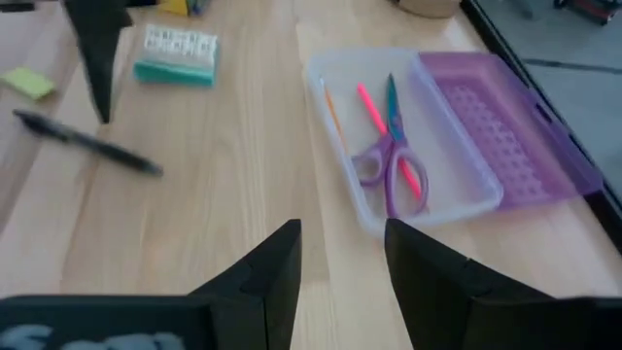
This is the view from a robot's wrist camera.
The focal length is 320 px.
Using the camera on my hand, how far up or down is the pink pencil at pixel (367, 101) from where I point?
Up 1 centimetre
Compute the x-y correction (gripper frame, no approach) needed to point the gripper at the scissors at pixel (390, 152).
Right 6 centimetres; down 3 centimetres
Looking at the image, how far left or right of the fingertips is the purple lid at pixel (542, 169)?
Right 25 centimetres
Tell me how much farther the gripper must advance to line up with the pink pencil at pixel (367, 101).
26 centimetres
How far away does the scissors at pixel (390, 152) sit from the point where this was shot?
30 centimetres
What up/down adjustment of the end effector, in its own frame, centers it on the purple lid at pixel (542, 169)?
Down 6 centimetres
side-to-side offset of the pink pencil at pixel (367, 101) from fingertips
Right 5 centimetres
